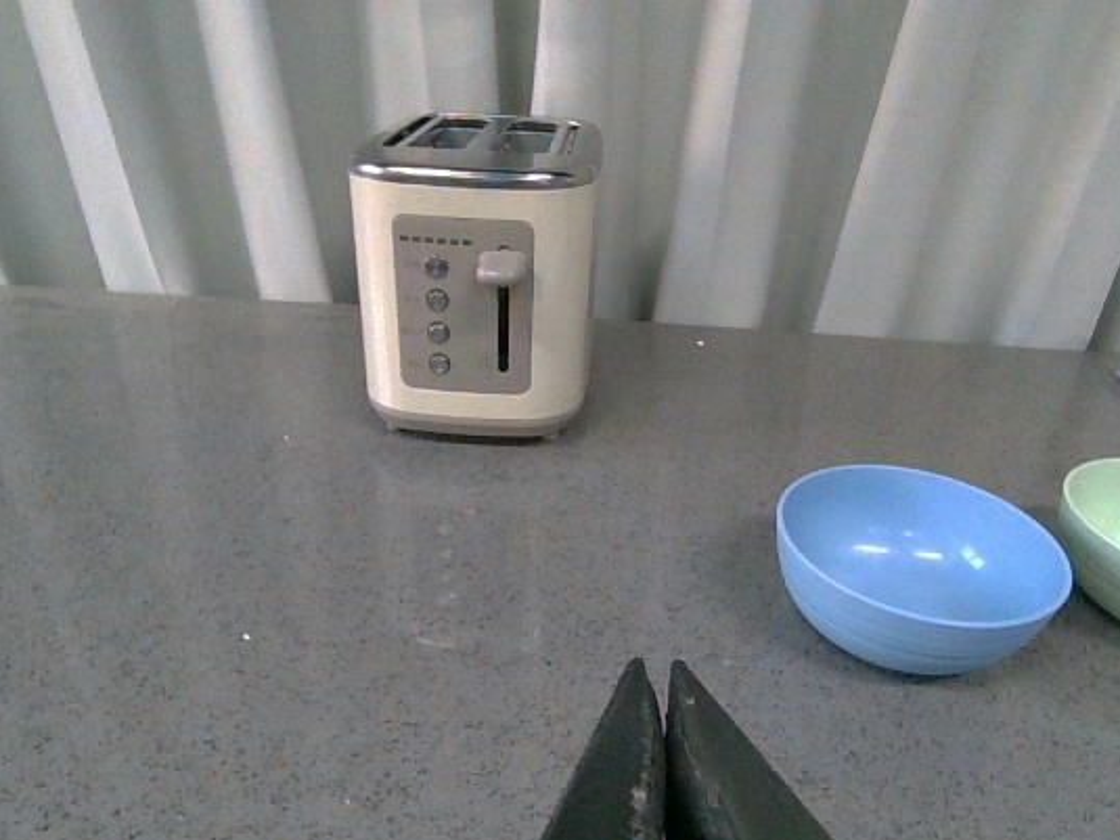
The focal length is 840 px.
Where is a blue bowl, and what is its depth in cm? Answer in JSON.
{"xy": [922, 566], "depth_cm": 44.2}
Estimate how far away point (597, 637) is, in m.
0.404
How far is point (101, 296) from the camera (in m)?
0.824
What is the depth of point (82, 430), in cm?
57.5
